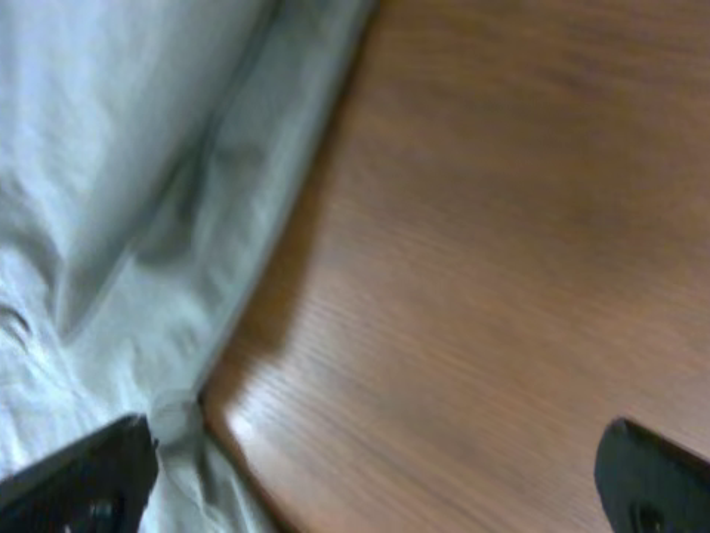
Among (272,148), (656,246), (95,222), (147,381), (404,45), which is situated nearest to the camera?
(656,246)

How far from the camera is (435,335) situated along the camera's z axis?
6.98 inches

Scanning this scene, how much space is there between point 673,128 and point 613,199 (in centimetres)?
2.6

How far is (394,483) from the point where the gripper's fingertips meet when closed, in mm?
108

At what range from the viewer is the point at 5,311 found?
33.6cm

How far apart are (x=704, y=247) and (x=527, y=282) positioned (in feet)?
0.169

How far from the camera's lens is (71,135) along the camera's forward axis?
0.952ft

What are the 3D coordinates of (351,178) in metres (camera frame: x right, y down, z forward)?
(-0.001, -0.035, 0.193)

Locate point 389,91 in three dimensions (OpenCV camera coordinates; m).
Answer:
(0.013, -0.067, 0.183)

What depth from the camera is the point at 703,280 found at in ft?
0.440

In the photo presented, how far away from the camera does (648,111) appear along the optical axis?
13.9 centimetres

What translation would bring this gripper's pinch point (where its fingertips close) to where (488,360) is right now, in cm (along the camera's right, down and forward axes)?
(4.3, -0.1, 7.3)

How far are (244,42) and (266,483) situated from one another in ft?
0.663

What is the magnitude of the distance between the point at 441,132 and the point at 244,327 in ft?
0.409

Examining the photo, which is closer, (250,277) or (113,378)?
(250,277)

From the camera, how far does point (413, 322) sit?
7.16 inches

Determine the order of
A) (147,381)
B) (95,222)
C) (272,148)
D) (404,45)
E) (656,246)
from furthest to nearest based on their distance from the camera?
(95,222) > (147,381) > (272,148) > (404,45) > (656,246)

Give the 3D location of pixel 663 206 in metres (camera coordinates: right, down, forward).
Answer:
(0.092, -0.018, 0.138)

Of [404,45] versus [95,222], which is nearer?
[404,45]

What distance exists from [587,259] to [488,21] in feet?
0.289

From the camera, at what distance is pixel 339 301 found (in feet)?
0.651

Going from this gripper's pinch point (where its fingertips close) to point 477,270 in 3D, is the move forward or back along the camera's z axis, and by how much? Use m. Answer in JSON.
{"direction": "forward", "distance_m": 0.074}

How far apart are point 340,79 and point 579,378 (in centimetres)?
14.3

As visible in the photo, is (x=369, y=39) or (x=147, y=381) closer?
(x=369, y=39)

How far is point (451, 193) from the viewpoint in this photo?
6.76 inches

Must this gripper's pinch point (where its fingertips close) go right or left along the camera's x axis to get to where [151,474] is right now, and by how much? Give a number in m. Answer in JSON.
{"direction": "left", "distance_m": 0.045}

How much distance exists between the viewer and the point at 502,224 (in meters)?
0.163
